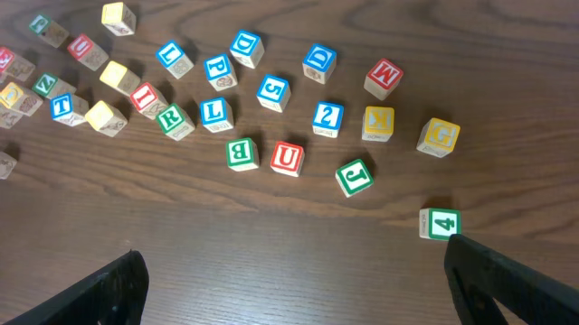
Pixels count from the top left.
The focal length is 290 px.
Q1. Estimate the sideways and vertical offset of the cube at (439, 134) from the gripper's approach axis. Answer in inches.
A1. The sideways and vertical offset from the gripper's axis to the cube at (439, 134) is 6.3 inches right and 1.2 inches down.

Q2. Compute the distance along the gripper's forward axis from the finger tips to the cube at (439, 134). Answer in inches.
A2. Along the tool axis, the cube at (439, 134) sits beyond the tool tip by 8.7 inches.

